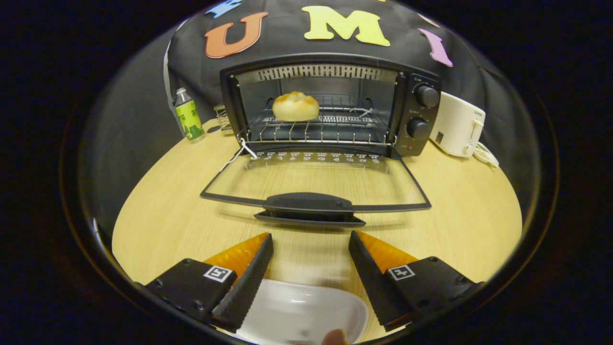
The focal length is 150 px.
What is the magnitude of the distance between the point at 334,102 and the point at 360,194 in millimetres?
324

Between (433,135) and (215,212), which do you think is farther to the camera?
(433,135)

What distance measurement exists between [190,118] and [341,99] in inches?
17.54

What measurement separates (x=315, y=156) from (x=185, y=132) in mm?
420

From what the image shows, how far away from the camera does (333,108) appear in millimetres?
384

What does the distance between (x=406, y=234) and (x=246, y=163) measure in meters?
0.282

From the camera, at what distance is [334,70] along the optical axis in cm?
15.8

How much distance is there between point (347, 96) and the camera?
359 mm

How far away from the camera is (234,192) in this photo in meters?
0.206

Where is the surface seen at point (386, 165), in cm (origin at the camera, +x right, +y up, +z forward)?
(12.6, 1.7, 23.4)

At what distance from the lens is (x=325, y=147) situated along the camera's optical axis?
0.835 feet

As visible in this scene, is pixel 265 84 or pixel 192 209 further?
pixel 265 84

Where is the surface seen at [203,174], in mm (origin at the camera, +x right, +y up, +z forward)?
(-216, 0, 256)

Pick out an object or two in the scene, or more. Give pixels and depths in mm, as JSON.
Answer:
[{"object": "toaster oven", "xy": [330, 108], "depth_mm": 385}]

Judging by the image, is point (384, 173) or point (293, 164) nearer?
point (384, 173)

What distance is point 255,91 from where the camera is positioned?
24.9cm

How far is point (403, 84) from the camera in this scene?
14.9cm

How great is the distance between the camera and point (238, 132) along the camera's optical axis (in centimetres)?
24.8
